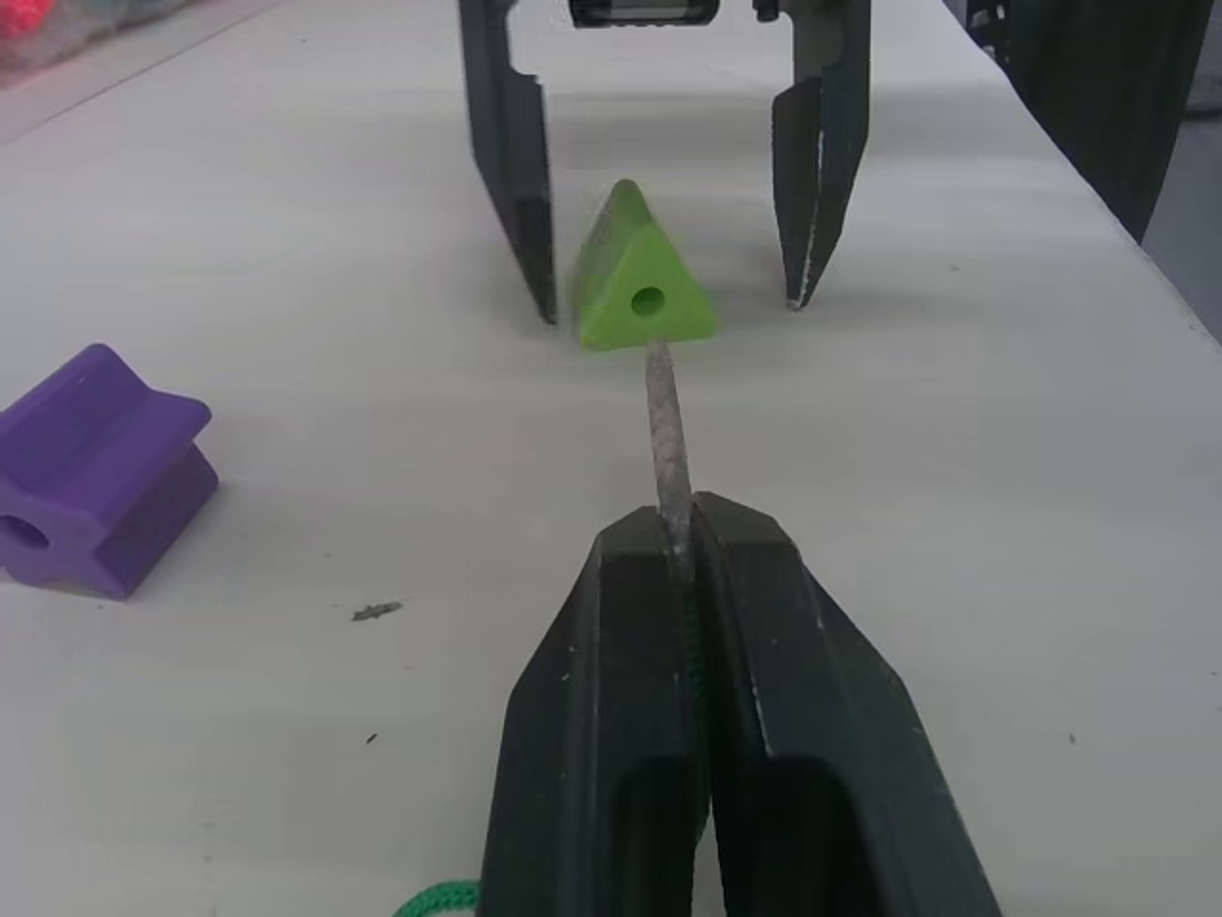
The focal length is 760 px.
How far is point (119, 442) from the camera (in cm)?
12.3
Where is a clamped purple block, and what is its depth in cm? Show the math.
Pixel: (104, 469)
Opposite edges: (108, 350), (108, 597)
Size in pixels = 597 - 350 = 247 px
Real size ≈ 4.2 cm
Depth = focal length · real size / size in pixels = 760 · 4.2 / 247 = 12.9 cm
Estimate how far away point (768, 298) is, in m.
0.188
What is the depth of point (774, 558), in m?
0.075
